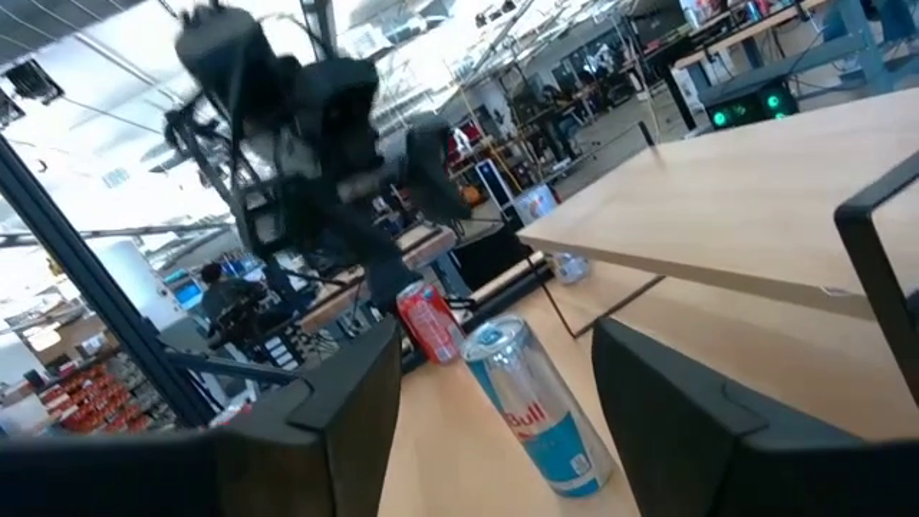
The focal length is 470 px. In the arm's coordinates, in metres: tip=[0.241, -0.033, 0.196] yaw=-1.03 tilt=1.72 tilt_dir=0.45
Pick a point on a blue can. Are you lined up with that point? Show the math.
Blue can: at (529, 395)
Where the gripper would land if lowered straight down: below the picture
Error right in the picture ≈ -0.027 m
Error up in the picture ≈ 0.191 m
Picture right, in the arm's axes = (cos(yaw), sin(yaw)) = (cos(-1.03), sin(-1.03)) = (0.515, -0.857)
Picture up, in the arm's axes = (-sin(yaw), cos(yaw)) = (0.857, 0.515)
Move = error right · picture right + error up · picture up = -0.027 · (0.515, -0.857) + 0.191 · (0.857, 0.515) = (0.150, 0.122) m
New position = tip + move = (0.241, -0.033) + (0.150, 0.122) = (0.391, 0.089) m
Length of the move = √(0.150² + 0.122²) = 0.193 m
Lined up (within 0.02 m)? 0.193 ≥ 0.02, so no
